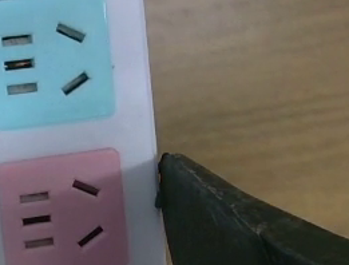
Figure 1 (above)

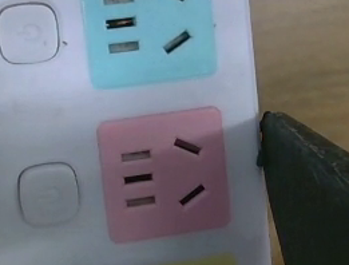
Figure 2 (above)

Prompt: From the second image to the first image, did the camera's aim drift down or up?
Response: up

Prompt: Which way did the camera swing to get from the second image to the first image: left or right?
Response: right

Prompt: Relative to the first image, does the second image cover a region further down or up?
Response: down

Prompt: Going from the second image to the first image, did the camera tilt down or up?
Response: up

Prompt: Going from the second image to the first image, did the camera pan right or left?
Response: right

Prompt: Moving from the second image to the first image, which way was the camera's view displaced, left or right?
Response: right

